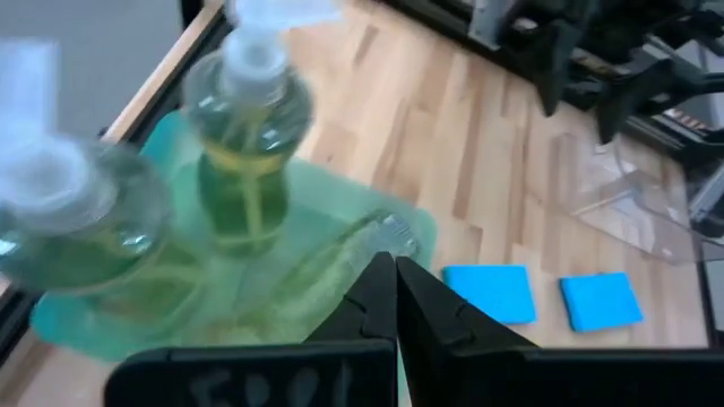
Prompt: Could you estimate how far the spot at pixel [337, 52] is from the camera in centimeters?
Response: 45.2

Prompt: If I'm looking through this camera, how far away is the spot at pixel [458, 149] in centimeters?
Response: 46.3

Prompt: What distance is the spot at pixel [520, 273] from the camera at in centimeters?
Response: 40.3

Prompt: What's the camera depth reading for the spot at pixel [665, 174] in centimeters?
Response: 59.0

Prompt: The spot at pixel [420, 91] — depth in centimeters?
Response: 47.8

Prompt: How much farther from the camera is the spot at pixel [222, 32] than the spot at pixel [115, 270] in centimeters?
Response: 25.7

